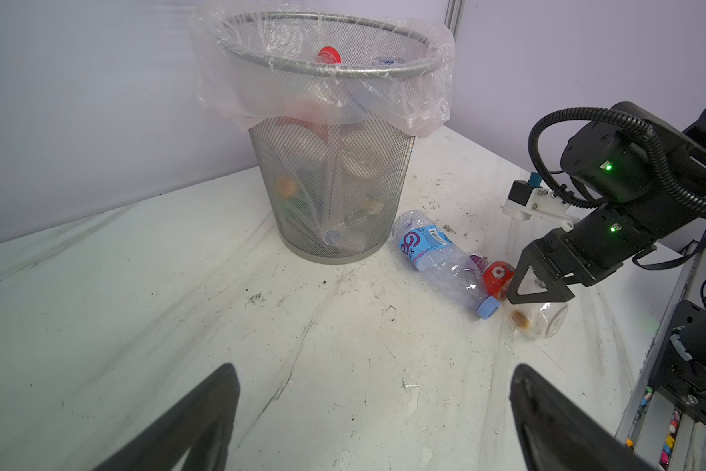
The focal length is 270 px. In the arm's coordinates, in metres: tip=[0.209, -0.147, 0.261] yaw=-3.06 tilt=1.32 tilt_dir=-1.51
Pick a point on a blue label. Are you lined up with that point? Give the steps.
Blue label: pixel (425, 239)
Where the gripper would land if lowered straight down: below the image
Gap right in the image ≈ 0.098 m
Gap up in the image ≈ 0.267 m
Image right, in the arm's axes = (cos(yaw), sin(yaw)) = (cos(-3.06), sin(-3.06)) = (-0.997, -0.082)
Image up, in the arm's axes = (-sin(yaw), cos(yaw)) = (0.082, -0.997)
Move = gap right × image right + gap up × image up = 0.098 × (-0.997, -0.082) + 0.267 × (0.082, -0.997) = (-0.076, -0.274) m
New position = tip + move = (0.209, -0.147) + (-0.076, -0.274) = (0.133, -0.421) m
Distance to move = √((-0.076)² + (-0.274)²) = 0.284 m
Lined up (within 0.02 m)? 0.284 ≥ 0.02, so no
